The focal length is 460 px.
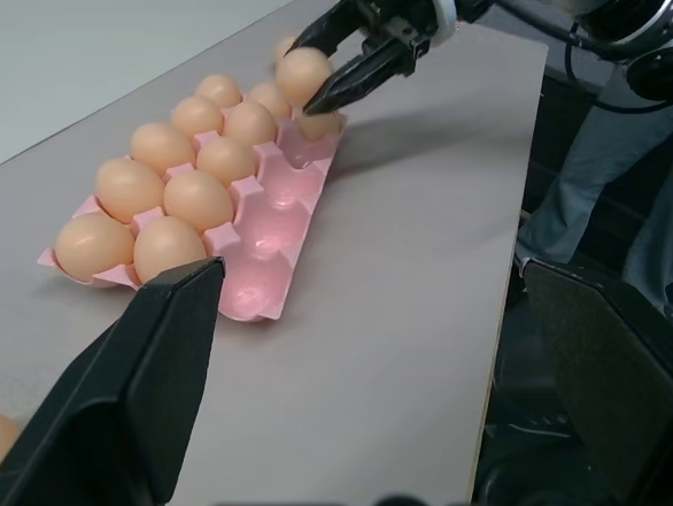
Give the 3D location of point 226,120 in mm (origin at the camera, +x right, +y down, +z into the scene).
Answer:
(-84, -102, 345)

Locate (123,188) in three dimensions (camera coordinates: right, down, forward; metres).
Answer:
(-0.128, -0.039, 0.268)

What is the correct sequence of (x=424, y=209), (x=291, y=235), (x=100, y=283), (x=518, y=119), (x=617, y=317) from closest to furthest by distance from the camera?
(x=617, y=317) < (x=100, y=283) < (x=291, y=235) < (x=424, y=209) < (x=518, y=119)

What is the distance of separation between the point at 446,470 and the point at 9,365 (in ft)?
0.729

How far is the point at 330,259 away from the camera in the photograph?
303mm

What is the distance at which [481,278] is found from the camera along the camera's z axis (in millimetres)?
305

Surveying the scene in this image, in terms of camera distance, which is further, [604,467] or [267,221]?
[267,221]

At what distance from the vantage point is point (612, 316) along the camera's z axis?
74 millimetres

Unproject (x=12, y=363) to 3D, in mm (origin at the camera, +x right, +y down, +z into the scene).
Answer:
(-165, 56, 224)

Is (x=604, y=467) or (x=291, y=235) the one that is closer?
(x=604, y=467)

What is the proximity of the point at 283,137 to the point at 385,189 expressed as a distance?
90mm

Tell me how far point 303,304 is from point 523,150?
0.278 metres

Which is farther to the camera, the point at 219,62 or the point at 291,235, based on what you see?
the point at 219,62

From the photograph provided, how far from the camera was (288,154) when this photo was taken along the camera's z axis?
1.140ft

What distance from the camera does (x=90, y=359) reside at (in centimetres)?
6.5

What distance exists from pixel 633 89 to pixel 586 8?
82 mm

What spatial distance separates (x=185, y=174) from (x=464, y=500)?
0.755 ft

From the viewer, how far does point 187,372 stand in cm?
7.9

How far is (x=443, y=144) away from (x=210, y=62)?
27.0 centimetres

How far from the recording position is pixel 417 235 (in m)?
0.329

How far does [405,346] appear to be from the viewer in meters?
0.259

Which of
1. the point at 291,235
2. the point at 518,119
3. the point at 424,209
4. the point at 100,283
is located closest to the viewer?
the point at 100,283

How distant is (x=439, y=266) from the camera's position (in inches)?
12.14
